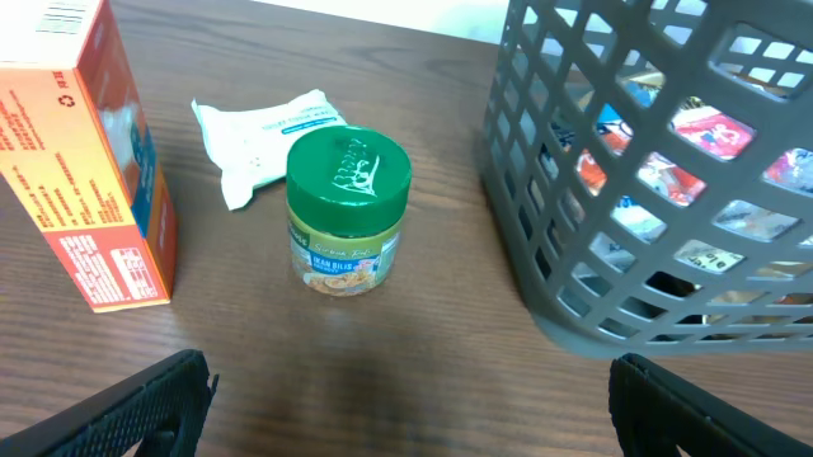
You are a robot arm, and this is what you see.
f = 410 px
the green-lidded jar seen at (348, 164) lateral position vs fingertips: Left: 3.1 cm.
the orange box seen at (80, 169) lateral displacement from the gripper axis: Left: 12.9 cm.
gripper centering move for the white wipes pack: Left: 11.2 cm and up: 0.3 cm.
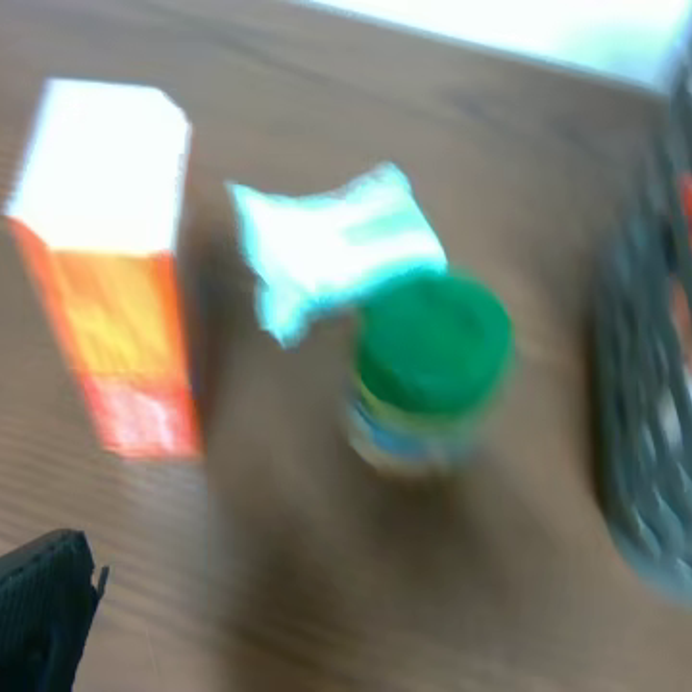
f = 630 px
the green-lidded jar lateral position vs fingertips: Right: 1.5 cm.
the orange-white box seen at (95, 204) lateral displacement from the gripper axis: Left: 8.9 cm.
